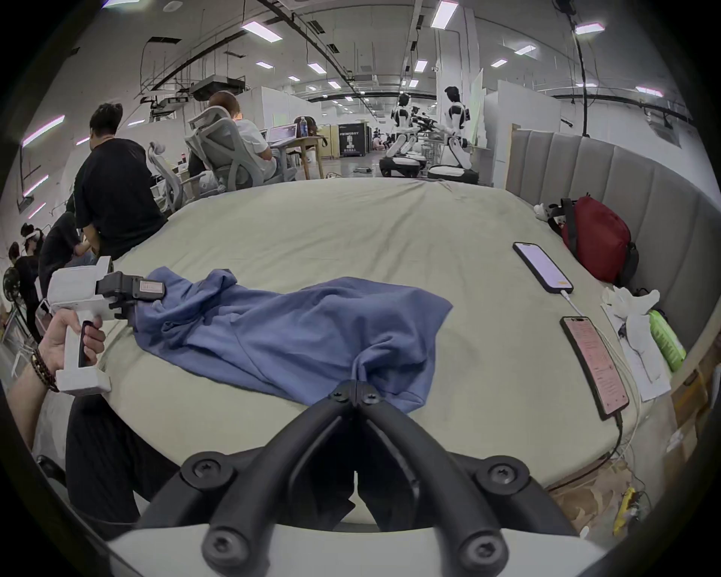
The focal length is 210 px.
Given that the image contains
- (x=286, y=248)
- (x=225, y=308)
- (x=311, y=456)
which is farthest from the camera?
(x=286, y=248)

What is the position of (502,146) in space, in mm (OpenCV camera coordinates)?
(1903, -1915, 2034)

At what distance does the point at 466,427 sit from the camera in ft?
0.47

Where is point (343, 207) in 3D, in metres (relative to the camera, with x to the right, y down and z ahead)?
(-0.049, -0.230, 0.580)

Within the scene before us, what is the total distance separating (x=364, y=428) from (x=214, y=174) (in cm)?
166.2

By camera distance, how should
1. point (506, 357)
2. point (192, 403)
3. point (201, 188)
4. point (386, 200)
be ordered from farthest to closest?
point (201, 188)
point (386, 200)
point (506, 357)
point (192, 403)

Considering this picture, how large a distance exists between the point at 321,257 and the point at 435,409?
289mm

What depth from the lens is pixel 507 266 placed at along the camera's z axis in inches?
13.14

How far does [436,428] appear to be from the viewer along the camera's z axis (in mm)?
147

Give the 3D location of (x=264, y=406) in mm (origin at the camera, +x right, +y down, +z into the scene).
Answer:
(-86, 106, 162)

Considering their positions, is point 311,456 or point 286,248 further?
point 286,248

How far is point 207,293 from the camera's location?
9.26 inches

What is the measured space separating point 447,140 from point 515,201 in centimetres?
235.6

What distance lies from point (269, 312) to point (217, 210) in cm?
82.8

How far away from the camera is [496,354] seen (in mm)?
198

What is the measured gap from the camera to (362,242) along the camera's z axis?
405mm

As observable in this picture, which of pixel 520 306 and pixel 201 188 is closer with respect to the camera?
pixel 520 306

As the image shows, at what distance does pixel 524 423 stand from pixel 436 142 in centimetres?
392.2

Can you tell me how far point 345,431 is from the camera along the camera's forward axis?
0.08m

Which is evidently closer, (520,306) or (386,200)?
(520,306)

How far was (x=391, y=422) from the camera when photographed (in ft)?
0.23

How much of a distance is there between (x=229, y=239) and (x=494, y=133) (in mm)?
3390

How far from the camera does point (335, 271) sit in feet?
1.08
